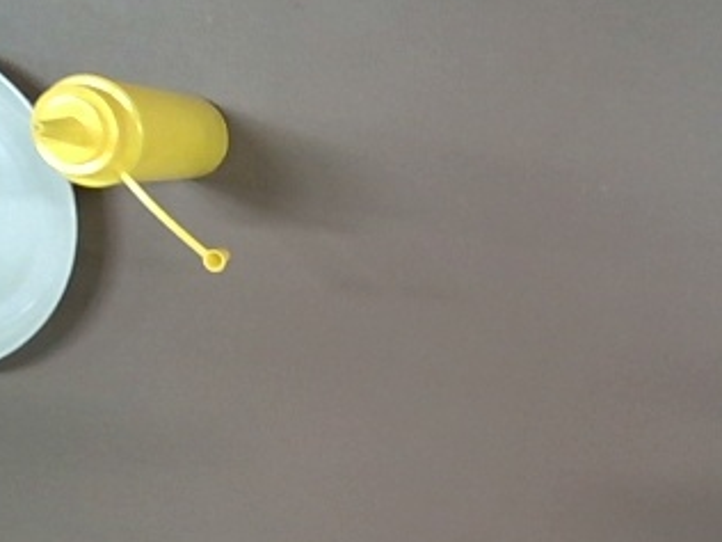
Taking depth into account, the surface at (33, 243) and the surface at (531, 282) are 30 cm apart.
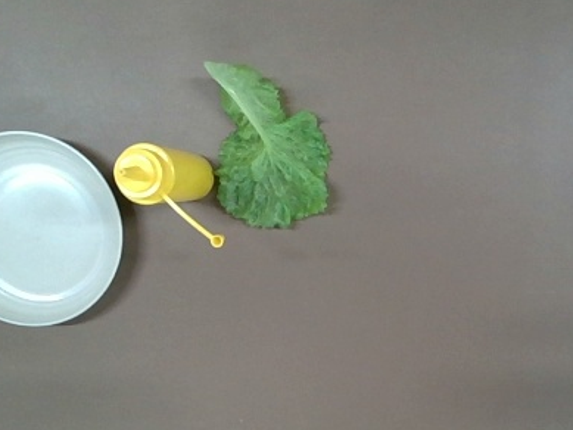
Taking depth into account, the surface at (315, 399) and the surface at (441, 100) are 34 cm apart.
